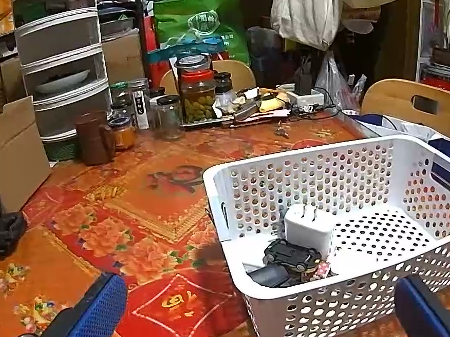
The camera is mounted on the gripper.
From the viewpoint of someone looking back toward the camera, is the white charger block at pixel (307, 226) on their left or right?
left
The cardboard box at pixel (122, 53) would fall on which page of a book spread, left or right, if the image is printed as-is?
left
